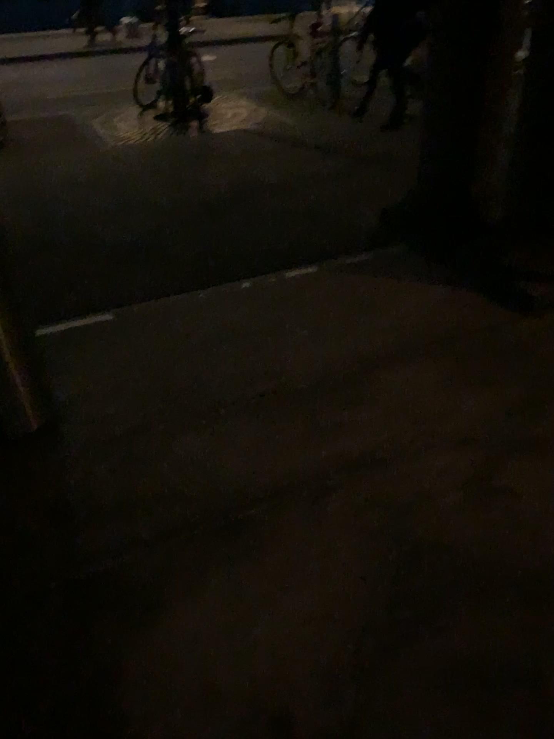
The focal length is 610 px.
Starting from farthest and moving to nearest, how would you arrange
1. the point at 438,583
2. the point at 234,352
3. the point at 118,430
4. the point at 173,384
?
the point at 234,352 → the point at 173,384 → the point at 118,430 → the point at 438,583

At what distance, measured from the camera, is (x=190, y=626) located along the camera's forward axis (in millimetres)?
1516

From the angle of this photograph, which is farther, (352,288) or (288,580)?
(352,288)

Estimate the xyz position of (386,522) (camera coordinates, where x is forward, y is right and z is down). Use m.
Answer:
(1.77, 0.32, 0.47)

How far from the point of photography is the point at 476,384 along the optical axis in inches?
90.4

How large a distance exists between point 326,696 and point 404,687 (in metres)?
0.18

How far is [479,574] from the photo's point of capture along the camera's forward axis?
5.28ft

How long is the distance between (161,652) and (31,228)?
3.64m

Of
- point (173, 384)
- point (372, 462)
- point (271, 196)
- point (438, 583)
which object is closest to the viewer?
point (438, 583)

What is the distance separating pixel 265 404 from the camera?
2.24 m

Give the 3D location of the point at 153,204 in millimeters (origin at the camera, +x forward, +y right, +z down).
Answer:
(4738, -954, -1215)

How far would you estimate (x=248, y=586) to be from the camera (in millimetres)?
1607

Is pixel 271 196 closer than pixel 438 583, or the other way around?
pixel 438 583

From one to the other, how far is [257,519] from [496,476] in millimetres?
760

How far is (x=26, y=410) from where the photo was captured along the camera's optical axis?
2.04 m

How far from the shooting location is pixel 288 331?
267 cm

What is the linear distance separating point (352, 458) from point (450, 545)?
1.40 feet

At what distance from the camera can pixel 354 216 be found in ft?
14.4

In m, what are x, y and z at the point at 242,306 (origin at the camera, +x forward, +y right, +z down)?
(2.89, -0.16, -0.26)

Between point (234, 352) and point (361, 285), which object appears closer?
point (234, 352)

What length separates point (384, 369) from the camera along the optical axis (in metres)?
2.39

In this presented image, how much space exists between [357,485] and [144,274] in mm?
2198

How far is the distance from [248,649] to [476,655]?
536 millimetres
